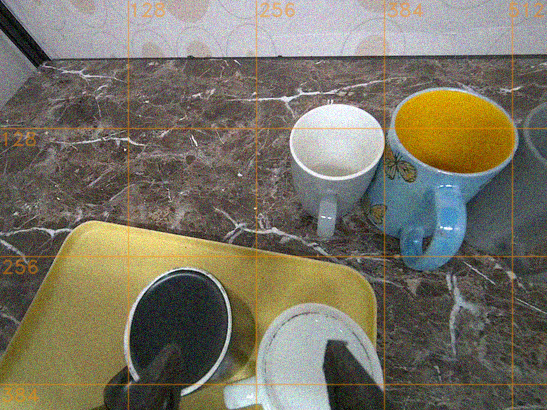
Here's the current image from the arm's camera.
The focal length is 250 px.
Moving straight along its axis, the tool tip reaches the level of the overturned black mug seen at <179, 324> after sixty-four millimetres.
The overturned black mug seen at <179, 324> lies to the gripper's left.
